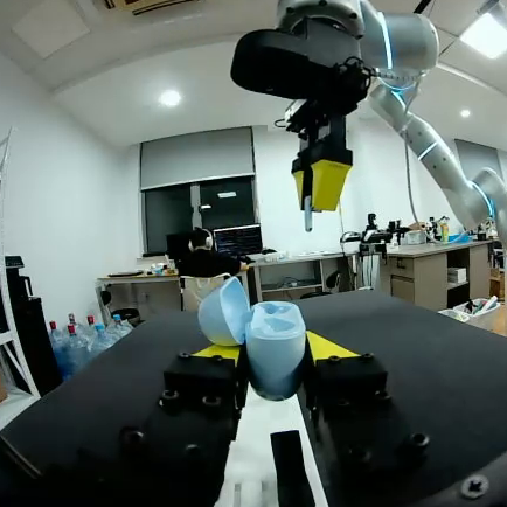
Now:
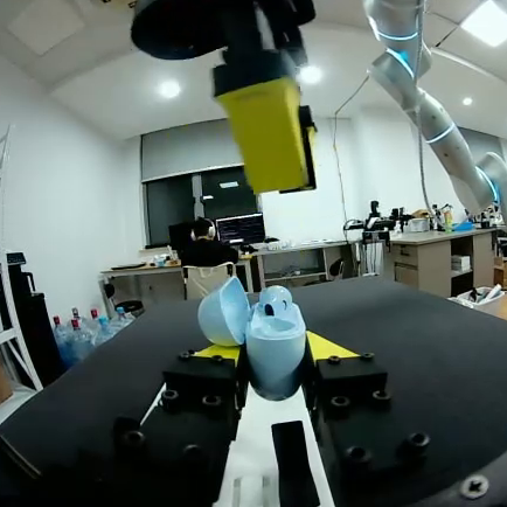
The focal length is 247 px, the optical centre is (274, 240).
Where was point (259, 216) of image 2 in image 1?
[257, 227]
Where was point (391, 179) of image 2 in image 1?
[389, 192]
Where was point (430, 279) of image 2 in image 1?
[426, 292]
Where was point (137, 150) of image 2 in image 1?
[136, 158]
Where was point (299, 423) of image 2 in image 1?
[296, 432]
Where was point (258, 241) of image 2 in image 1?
[255, 252]
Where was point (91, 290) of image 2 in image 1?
[88, 296]
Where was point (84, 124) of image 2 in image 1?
[85, 130]
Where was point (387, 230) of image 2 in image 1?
[383, 243]
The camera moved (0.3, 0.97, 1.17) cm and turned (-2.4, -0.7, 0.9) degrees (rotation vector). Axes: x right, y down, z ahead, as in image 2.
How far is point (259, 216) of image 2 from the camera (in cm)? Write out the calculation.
Same point in image 1: (257, 227)
Lens distortion: small
Without the rotation = (257, 227) rotated by (2.4, 0.7, -0.9) degrees = (260, 217)
Disparity in x = 260 − 259 = 1 px, too small to triangulate
Depth ≈ 279.9 cm
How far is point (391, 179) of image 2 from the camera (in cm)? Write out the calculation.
Same point in image 1: (389, 192)
Lens distortion: too large to triangulate
Depth ≈ 276.7 cm
